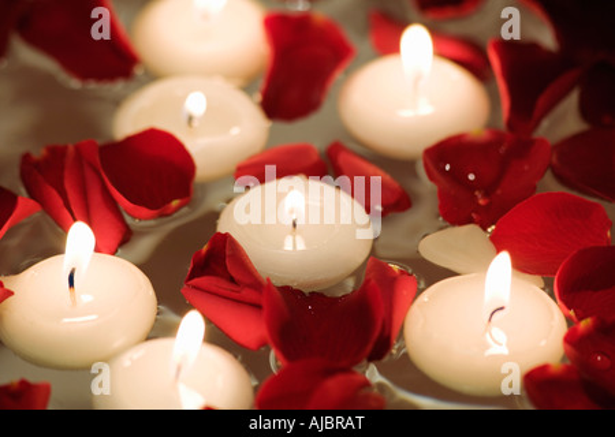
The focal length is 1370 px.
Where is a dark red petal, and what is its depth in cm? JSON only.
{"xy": [317, 388], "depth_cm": 36.8}
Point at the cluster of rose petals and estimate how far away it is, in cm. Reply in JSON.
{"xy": [302, 320], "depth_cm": 39.2}
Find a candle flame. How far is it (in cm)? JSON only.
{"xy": [78, 254], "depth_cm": 38.9}
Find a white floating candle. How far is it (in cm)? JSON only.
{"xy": [483, 329], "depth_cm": 38.5}
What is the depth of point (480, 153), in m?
0.436
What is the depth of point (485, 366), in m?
0.381
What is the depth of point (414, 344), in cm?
39.1
